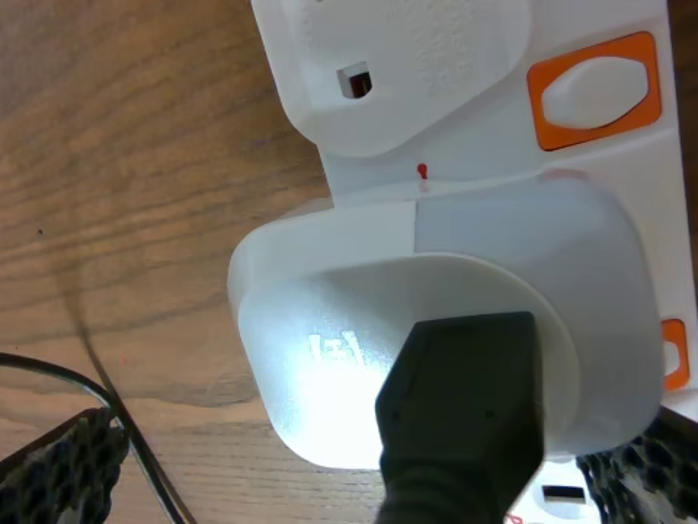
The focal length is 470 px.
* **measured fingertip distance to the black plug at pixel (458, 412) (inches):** 2.2
